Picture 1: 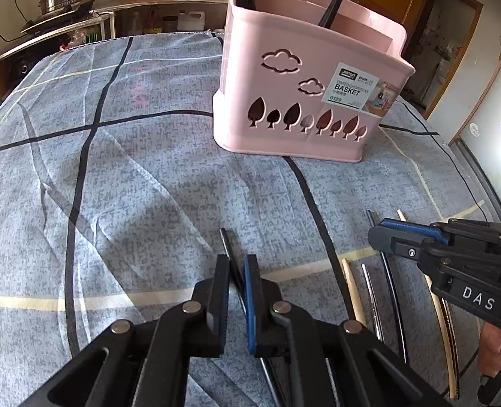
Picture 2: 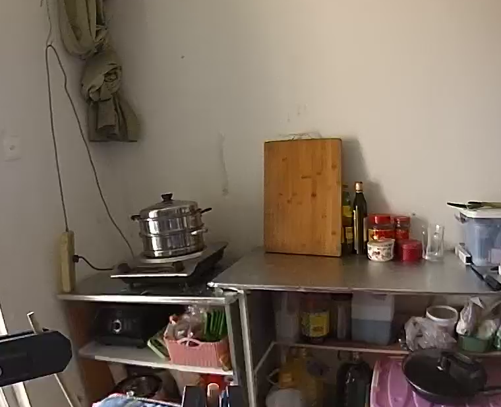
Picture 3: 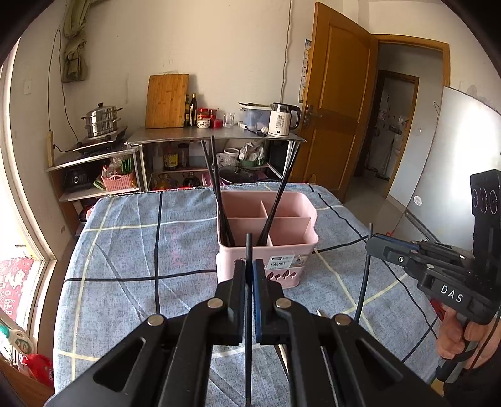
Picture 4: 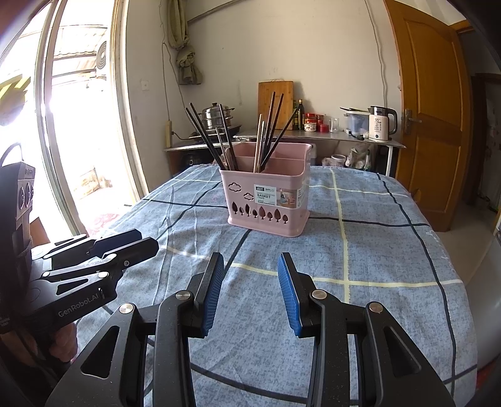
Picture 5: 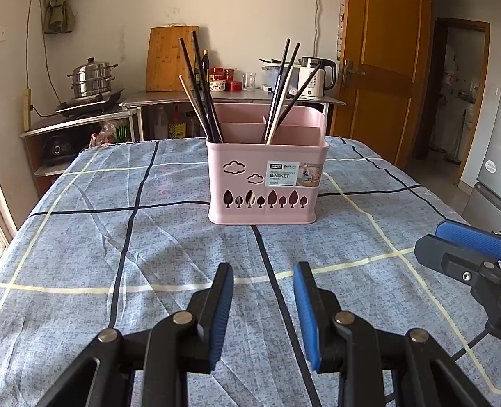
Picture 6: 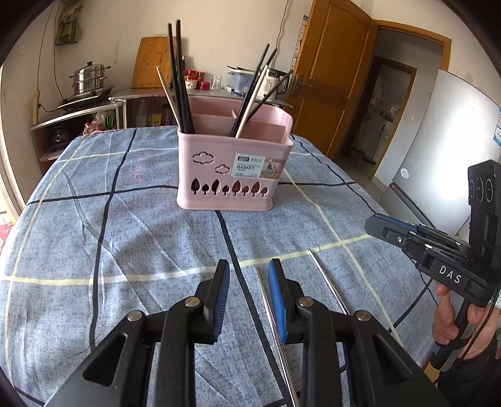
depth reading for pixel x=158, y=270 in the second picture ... 133 cm
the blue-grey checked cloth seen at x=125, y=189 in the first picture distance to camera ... 14 cm
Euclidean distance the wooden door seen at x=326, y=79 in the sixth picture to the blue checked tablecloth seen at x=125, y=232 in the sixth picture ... 169 cm
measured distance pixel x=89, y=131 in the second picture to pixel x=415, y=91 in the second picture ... 134 cm
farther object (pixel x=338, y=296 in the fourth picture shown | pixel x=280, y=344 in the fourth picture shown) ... pixel x=338, y=296 in the fourth picture shown
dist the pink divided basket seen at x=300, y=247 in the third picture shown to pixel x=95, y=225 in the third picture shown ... 48 cm
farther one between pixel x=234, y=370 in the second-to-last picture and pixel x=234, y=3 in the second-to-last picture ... pixel x=234, y=3 in the second-to-last picture
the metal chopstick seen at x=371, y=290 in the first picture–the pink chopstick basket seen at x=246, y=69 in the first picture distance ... 16 cm
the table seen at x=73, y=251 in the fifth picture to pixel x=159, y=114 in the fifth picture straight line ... 134 cm
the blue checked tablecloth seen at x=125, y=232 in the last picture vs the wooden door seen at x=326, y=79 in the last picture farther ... the wooden door
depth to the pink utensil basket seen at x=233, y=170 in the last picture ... 24 cm
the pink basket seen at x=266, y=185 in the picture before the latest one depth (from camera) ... 31 cm
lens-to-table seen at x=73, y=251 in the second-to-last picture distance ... 26 cm
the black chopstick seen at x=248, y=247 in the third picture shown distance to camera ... 14 cm
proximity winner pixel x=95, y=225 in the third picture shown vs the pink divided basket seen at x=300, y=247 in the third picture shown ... the pink divided basket seen at x=300, y=247 in the third picture shown
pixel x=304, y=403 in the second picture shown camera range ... 143 cm
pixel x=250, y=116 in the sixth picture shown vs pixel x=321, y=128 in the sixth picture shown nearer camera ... pixel x=250, y=116 in the sixth picture shown
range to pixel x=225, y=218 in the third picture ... 27 cm
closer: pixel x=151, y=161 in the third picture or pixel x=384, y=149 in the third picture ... pixel x=151, y=161 in the third picture
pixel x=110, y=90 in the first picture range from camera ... 20 cm
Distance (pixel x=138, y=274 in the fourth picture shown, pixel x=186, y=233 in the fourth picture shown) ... 12 cm
